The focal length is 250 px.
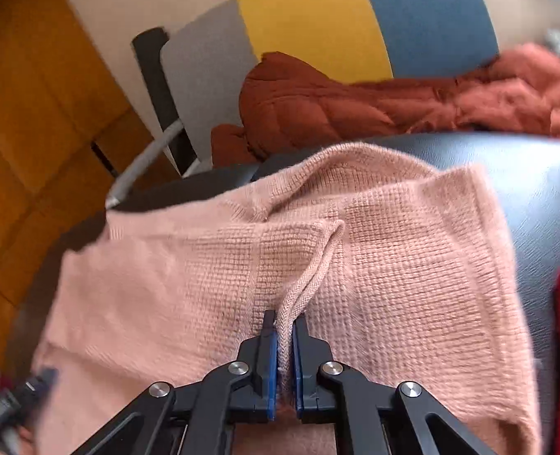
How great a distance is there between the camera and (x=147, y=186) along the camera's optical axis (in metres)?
1.257

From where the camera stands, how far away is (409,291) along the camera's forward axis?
11.5cm

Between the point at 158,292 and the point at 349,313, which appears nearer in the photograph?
the point at 349,313

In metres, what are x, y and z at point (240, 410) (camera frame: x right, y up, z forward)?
(-0.012, -0.054, 0.061)

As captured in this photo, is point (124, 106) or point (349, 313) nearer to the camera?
point (349, 313)

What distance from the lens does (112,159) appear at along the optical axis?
41.75 inches

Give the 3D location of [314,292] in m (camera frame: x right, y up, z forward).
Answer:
(0.017, -0.032, 0.122)

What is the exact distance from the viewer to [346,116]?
380mm

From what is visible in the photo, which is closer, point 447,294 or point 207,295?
point 447,294

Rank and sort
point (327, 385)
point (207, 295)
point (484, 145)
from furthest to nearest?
1. point (484, 145)
2. point (207, 295)
3. point (327, 385)

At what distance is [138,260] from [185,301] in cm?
7.2

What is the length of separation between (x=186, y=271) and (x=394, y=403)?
0.479 feet

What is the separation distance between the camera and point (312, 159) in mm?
181

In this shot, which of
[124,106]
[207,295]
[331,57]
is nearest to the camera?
[207,295]

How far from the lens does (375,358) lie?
10.3 centimetres

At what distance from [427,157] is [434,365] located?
0.187 m

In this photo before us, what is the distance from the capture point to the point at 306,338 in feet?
0.317

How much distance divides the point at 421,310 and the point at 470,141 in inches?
8.22

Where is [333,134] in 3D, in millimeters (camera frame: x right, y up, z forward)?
(85, 152, 388)

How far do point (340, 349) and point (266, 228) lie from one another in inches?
3.19

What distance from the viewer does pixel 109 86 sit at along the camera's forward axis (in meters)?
0.997

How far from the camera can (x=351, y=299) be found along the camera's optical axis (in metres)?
0.122

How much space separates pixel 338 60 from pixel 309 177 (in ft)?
2.013
